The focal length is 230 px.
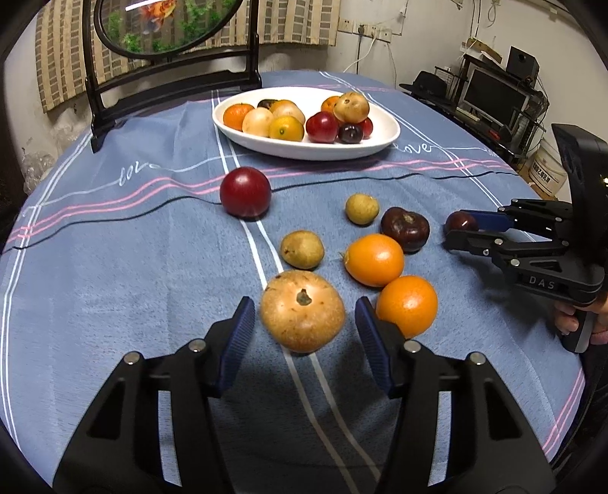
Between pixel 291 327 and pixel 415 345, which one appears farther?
pixel 291 327

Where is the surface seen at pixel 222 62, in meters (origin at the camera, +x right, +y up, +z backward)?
(-0.369, 0.808, -0.785)

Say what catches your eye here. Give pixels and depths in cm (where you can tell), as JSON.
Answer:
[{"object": "dark red plum", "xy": [459, 222], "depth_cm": 16.5}, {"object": "dark wooden stand", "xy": [171, 82], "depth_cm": 32.8}, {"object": "dark maroon fruit", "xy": [406, 229], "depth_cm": 16.5}, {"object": "monitor", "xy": [494, 95]}, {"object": "tan round fruit", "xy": [302, 310], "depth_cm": 10.9}, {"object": "white oval plate", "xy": [383, 141]}]

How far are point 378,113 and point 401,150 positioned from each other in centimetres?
8.5

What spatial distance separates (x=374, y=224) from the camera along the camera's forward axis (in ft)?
0.632

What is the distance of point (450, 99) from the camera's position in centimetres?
111.3

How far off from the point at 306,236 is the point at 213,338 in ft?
0.284

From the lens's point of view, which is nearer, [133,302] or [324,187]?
[133,302]

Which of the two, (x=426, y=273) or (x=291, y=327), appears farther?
(x=426, y=273)

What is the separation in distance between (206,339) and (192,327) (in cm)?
4.9

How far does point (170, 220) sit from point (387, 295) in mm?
172

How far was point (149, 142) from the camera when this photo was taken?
0.845 feet

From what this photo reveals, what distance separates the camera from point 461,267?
0.547ft

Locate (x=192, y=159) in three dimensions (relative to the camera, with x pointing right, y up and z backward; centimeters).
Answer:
(-12.8, 9.4, -23.4)

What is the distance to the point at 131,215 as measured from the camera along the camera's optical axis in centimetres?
17.3

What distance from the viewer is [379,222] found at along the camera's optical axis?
0.194 m

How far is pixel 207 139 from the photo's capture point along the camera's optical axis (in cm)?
25.9

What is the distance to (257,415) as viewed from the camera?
93mm
